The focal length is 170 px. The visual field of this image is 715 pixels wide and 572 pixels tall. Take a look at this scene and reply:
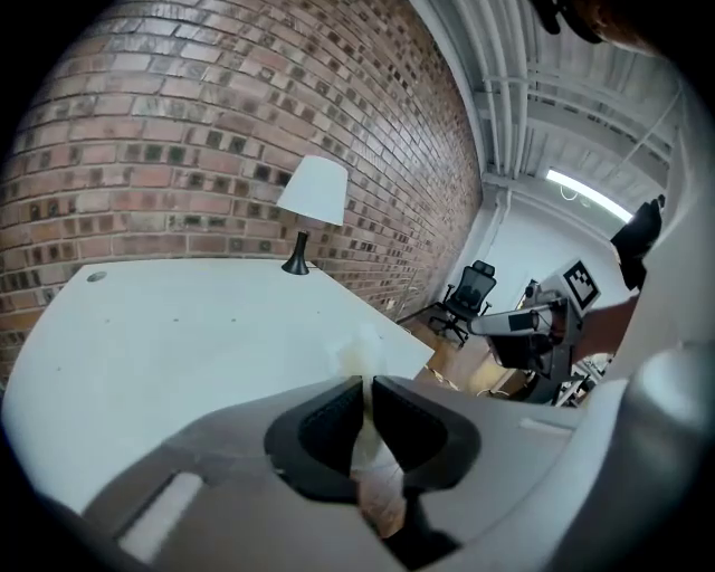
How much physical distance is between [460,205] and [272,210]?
2.17m

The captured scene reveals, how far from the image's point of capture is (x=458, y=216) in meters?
1.93

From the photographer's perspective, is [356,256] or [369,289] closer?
[356,256]

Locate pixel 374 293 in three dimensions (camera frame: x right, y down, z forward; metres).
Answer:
(0.091, 0.007, 1.286)

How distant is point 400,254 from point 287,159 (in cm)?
101.0

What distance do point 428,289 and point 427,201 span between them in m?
1.44

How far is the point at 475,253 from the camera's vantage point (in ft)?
9.28

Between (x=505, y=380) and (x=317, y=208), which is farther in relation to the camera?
(x=505, y=380)

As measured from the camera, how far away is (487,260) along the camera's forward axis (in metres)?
2.68

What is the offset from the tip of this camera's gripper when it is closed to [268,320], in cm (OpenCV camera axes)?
(-19.2, 0.1, 19.3)

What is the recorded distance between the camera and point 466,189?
5.650ft

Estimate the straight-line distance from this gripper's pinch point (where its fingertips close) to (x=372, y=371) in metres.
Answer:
0.02

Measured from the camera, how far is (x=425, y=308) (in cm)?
279.1

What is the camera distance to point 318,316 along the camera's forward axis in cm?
37.8

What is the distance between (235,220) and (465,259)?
349.9 cm

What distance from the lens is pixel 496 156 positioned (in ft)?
5.14

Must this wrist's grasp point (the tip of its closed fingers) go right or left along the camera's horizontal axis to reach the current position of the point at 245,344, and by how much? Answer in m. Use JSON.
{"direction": "left", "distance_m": 0.196}

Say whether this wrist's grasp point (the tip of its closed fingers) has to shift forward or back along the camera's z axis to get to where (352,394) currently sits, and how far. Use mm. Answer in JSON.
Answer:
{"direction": "back", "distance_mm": 18}

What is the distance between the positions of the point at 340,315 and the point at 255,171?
1.681ft

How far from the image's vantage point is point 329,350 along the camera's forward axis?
292 mm

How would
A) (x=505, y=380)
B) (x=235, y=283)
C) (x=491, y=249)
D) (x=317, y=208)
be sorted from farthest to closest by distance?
(x=491, y=249) > (x=505, y=380) > (x=317, y=208) > (x=235, y=283)

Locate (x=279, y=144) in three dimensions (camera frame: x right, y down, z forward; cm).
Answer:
(-26.5, -47.2, 40.3)

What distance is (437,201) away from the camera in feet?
4.34

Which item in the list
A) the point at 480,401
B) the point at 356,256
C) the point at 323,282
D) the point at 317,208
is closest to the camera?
the point at 480,401

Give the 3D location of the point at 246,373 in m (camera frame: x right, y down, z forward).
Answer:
(-0.159, 0.111, 0.190)

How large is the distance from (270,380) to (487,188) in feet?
11.57

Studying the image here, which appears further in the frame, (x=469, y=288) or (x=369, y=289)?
(x=469, y=288)
